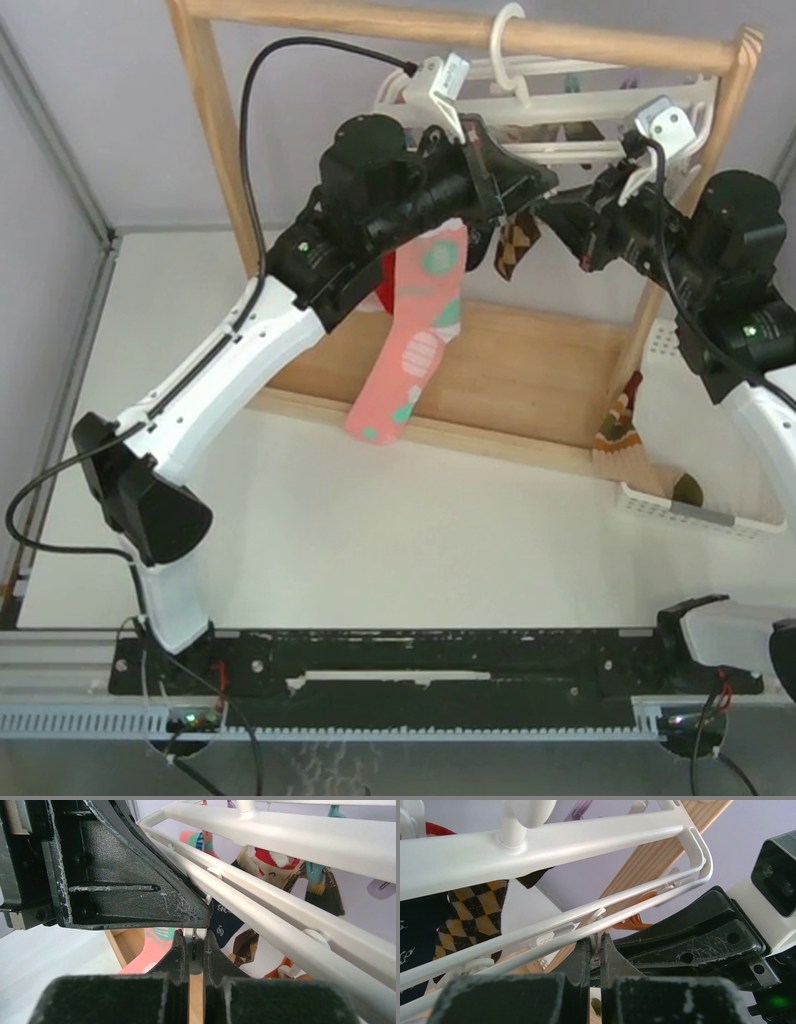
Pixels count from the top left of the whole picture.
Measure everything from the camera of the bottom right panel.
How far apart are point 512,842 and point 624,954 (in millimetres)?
109

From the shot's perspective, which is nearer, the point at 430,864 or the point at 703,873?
the point at 430,864

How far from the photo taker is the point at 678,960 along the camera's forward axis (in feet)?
0.470

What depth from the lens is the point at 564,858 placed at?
0.425ft

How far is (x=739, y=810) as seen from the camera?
46.6 cm

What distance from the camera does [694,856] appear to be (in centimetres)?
18.0

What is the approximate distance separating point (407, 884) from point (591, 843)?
0.099m

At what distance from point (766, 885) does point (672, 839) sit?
11.2 cm

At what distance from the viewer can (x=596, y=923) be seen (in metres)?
0.125

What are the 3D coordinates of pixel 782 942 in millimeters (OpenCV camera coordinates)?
(124, 20, 134)

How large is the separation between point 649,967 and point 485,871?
12.2cm

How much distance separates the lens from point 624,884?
0.276m

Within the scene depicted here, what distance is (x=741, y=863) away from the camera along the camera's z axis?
19.87 inches

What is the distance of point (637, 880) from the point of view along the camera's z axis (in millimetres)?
264

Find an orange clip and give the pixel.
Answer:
(630, 923)

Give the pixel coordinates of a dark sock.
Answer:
[414,940]

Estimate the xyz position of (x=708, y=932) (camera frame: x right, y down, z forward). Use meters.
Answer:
(0.080, 0.015, 0.145)

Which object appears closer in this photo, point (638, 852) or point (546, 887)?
point (638, 852)

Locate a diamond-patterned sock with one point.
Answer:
(470,912)

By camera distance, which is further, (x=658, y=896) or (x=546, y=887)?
(x=546, y=887)
